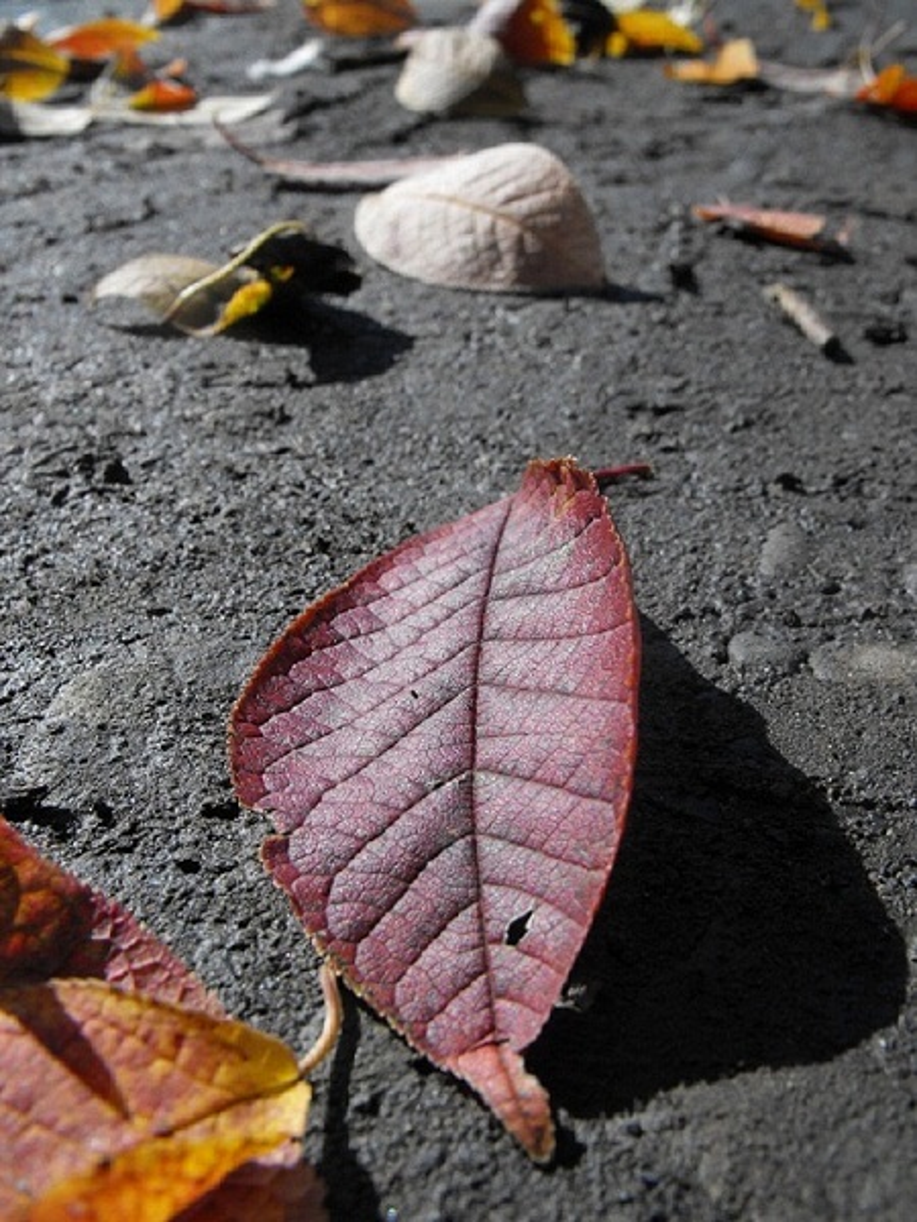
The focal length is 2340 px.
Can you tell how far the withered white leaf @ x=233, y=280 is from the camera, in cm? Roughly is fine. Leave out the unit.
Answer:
41
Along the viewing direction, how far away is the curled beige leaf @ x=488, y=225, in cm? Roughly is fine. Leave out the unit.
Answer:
41
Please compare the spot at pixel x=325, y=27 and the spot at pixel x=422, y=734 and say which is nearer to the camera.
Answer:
spot at pixel x=422, y=734
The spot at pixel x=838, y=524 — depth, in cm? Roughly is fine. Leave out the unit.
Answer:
35
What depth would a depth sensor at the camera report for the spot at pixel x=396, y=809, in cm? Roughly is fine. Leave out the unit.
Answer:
28
